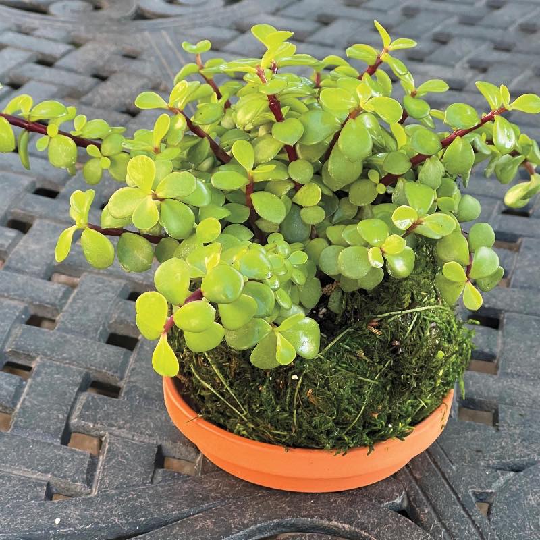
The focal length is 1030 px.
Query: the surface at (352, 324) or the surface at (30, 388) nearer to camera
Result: The surface at (352, 324)
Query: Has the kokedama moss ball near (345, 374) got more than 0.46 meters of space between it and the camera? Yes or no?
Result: No
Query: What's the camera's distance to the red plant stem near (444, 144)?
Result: Roughly 0.335 meters
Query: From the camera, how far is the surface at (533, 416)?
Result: Roughly 0.407 meters
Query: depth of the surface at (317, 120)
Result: Roughly 0.324 meters
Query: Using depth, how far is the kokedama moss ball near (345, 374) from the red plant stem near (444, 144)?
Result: Roughly 0.082 meters
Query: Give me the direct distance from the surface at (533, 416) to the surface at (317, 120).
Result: Roughly 0.161 meters
